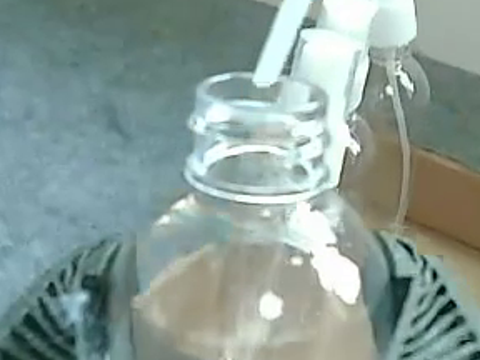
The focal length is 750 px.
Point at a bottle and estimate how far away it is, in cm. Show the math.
Position in the image: (250, 320)
Opposite edges: (110, 289), (388, 295)
Span in pixels = sqrt((388 - 110)**2 + (295 - 289)**2) = 278 px
Actual span ~ 4.0 cm
Distance = focal length * actual span / span in pixels = 750 * 4.0 / 278 = 10.8 cm
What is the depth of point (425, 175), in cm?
35.3
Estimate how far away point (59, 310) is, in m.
0.101
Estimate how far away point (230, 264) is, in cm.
10.4
